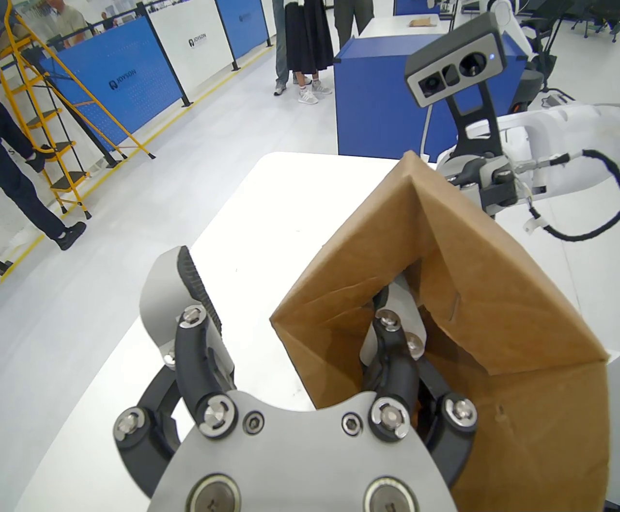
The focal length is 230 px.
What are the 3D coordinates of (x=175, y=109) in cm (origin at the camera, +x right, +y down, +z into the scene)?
(-171.2, -207.9, 304.7)

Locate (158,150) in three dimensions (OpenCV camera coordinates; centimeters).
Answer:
(-154.5, -121.2, 244.2)

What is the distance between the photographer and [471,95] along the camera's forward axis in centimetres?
74.3

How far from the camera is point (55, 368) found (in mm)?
1142

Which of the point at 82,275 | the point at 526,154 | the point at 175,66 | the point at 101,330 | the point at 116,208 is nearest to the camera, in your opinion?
the point at 526,154

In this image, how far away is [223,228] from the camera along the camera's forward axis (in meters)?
0.565

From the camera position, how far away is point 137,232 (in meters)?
1.681

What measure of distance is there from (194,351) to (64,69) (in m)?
2.802

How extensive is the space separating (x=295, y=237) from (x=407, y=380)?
45.0 cm

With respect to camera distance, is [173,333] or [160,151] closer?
[173,333]

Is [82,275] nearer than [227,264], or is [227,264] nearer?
[227,264]

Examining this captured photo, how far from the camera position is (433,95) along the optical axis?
0.577 ft

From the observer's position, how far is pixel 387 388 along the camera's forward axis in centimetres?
6.8

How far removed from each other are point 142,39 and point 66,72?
4.040 ft

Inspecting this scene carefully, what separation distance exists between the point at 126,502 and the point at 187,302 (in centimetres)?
42.2

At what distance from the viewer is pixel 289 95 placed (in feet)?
8.881

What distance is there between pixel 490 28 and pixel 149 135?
11.540ft

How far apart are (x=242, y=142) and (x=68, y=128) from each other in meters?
1.649

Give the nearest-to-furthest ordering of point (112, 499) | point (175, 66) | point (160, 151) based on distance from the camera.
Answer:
point (112, 499)
point (160, 151)
point (175, 66)

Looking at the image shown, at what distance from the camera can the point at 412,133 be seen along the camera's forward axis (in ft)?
2.975

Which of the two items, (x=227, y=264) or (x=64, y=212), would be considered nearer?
(x=227, y=264)

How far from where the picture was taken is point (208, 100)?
10.126 feet

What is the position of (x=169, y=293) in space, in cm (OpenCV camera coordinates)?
(-4.5, 1.1, 7.9)
